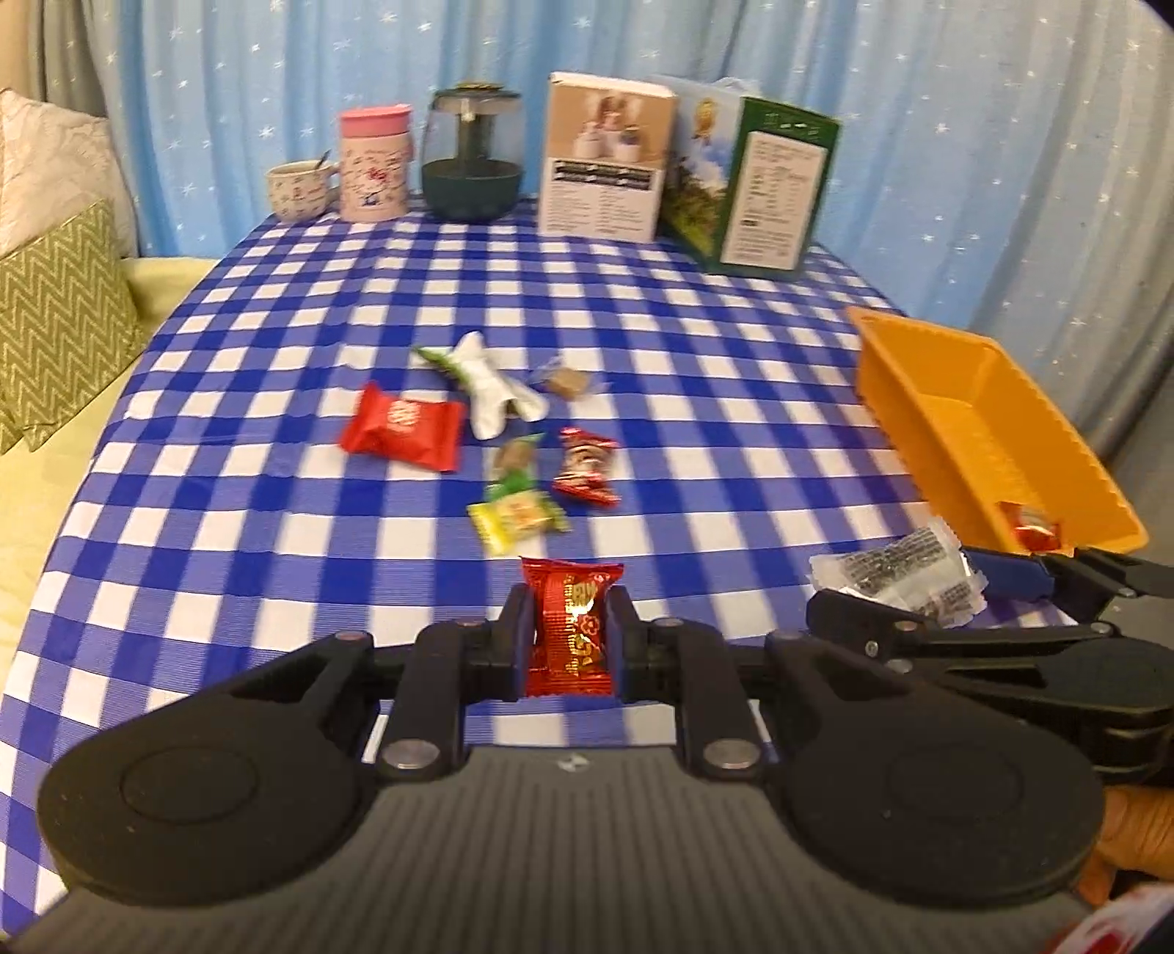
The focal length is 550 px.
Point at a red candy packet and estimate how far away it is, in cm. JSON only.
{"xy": [397, 428], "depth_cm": 29.5}
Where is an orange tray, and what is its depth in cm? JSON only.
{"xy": [980, 439], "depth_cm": 40.7}
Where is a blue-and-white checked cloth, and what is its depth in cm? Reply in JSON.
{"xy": [221, 538], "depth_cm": 24.9}
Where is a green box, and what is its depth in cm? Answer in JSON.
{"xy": [748, 160], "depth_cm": 46.5}
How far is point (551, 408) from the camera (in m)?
0.361
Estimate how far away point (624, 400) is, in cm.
37.4
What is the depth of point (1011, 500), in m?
0.352
